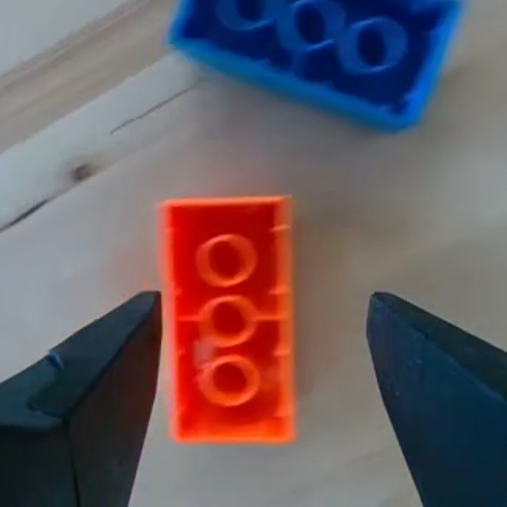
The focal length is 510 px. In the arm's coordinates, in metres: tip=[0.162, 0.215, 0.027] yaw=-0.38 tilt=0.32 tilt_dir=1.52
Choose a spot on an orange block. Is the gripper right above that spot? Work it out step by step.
Orange block: pixel (229, 309)
Where the gripper would land: (276, 301)
Offset right in the image ~ -0.012 m
Offset up in the image ~ -0.002 m
Image right, in the arm's axes = (cos(yaw), sin(yaw)) = (cos(-0.38), sin(-0.38)) = (0.929, -0.371)
Image up, in the arm's axes = (-sin(yaw), cos(yaw)) = (0.371, 0.929)
Move = offset right * image right + offset up * image up = -0.012 * (0.929, -0.371) + (-0.002) * (0.371, 0.929) = (-0.012, 0.003) m
New position = tip + move = (0.162, 0.215) + (-0.012, 0.003) = (0.150, 0.218) m
Distance to move = sqrt((-0.012)**2 + 0.003**2) = 0.012 m
Lined up (within 0.02 m)? 0.012 < 0.02, so yes
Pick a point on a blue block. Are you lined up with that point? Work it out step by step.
Blue block: pixel (320, 28)
Where the gripper would land: (276, 301)
Offset right in the image ~ 0.011 m
Offset up in the image ~ 0.069 m
Image right, in the arm's axes = (cos(yaw), sin(yaw)) = (cos(-0.38), sin(-0.38)) = (0.929, -0.371)
Image up, in the arm's axes = (-sin(yaw), cos(yaw)) = (0.371, 0.929)
Move = offset right * image right + offset up * image up = 0.011 * (0.929, -0.371) + 0.069 * (0.371, 0.929) = (0.036, 0.060) m
New position = tip + move = (0.162, 0.215) + (0.036, 0.060) = (0.198, 0.275) m
Distance to move = sqrt(0.036**2 + 0.060**2) = 0.070 m
Lined up (within 0.02 m)? 0.070 >= 0.02, so no
